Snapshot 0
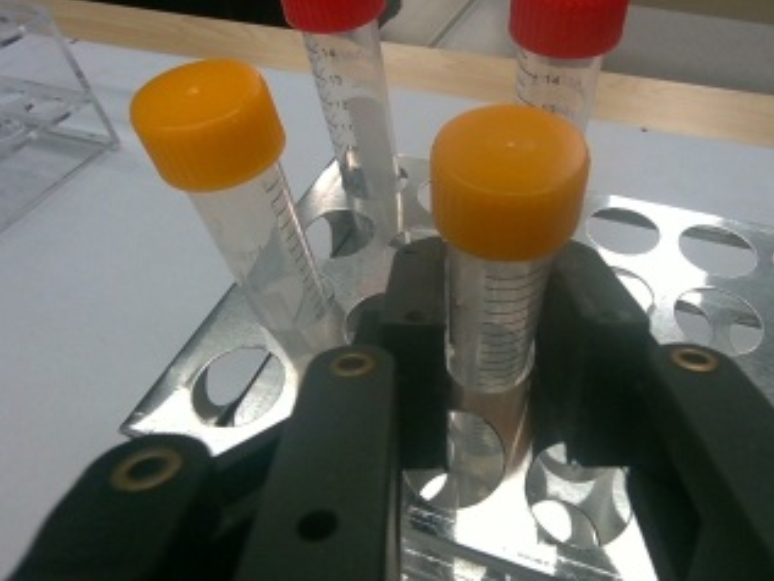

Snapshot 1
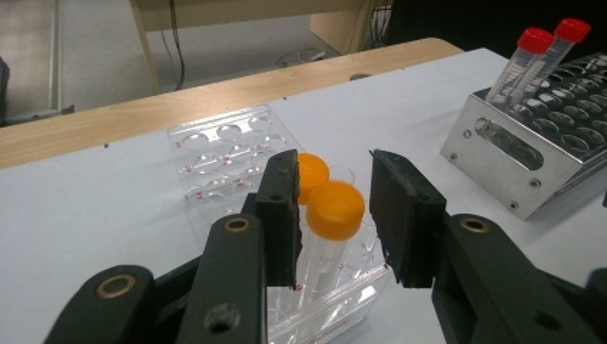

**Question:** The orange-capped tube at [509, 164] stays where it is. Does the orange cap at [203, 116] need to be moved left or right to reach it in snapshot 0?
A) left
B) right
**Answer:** B

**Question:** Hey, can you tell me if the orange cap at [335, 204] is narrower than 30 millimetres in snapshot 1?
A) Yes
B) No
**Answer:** A

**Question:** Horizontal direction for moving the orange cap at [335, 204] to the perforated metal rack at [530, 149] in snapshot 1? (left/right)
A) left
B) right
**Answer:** B

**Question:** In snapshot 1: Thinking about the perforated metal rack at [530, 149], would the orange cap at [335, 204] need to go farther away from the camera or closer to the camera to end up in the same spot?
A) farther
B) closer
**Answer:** A

